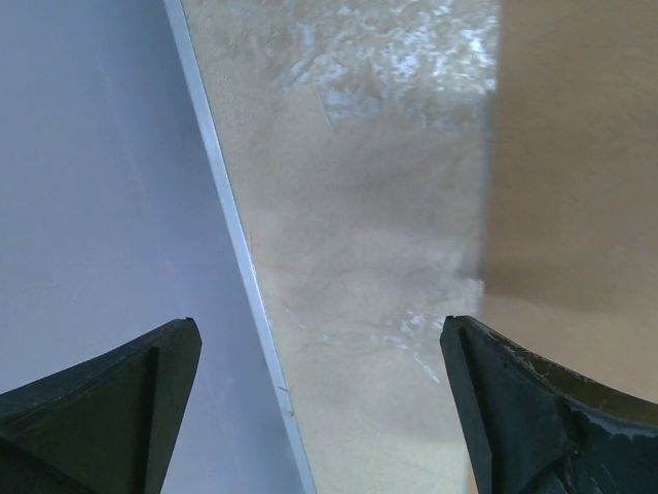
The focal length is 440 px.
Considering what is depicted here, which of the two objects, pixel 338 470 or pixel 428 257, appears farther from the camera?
pixel 338 470

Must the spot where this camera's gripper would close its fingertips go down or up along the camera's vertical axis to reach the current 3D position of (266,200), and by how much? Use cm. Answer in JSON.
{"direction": "up", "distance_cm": 4.6}

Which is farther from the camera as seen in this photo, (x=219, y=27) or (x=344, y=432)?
(x=344, y=432)

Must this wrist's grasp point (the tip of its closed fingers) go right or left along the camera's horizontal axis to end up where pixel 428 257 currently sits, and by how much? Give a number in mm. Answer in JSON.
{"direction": "right", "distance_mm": 40}

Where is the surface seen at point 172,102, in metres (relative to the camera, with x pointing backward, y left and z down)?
(-0.191, 0.067, -0.061)

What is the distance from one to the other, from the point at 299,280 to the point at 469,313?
0.242ft

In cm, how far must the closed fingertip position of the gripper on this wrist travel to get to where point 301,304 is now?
5.5

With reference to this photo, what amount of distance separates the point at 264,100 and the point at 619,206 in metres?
0.128

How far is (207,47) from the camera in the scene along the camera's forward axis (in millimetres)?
170

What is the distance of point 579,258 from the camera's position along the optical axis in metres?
0.145

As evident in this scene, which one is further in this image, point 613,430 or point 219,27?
point 219,27

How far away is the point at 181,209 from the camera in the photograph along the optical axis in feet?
0.702

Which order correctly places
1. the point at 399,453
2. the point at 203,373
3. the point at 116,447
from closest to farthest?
the point at 116,447
the point at 399,453
the point at 203,373

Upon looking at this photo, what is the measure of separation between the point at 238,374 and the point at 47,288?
110 millimetres

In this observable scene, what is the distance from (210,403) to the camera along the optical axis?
0.242 meters

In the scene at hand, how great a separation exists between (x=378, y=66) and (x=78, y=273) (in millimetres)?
141

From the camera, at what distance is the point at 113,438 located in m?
0.095

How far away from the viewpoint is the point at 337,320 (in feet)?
0.648

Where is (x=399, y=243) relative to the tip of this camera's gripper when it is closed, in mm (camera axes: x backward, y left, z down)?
(-22, -29, -28)

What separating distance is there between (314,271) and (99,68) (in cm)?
12.2

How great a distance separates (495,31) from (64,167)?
0.526 ft

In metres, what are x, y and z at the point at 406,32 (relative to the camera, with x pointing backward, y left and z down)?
(-0.140, -0.025, -0.068)

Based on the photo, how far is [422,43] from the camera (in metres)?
0.139

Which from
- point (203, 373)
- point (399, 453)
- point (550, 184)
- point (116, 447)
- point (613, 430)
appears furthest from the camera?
point (203, 373)

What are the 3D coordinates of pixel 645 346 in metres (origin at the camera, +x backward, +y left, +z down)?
(-0.148, -0.110, 0.035)

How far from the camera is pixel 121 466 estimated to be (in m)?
0.098

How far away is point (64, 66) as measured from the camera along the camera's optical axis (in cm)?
17.1
